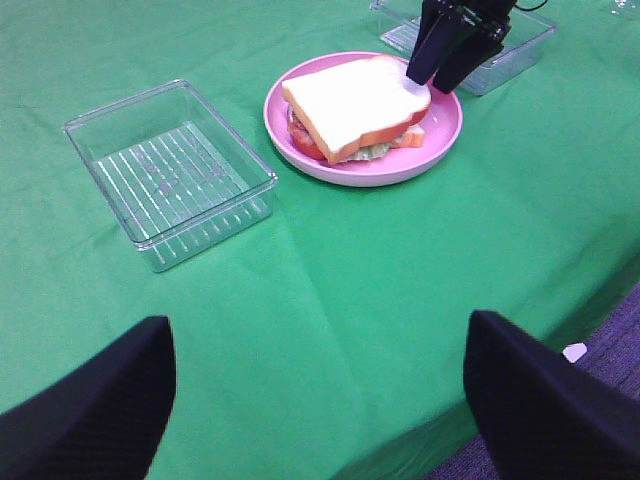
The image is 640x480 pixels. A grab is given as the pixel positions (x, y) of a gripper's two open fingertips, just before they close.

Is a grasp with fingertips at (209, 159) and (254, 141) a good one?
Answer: Yes

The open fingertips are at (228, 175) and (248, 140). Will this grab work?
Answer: No

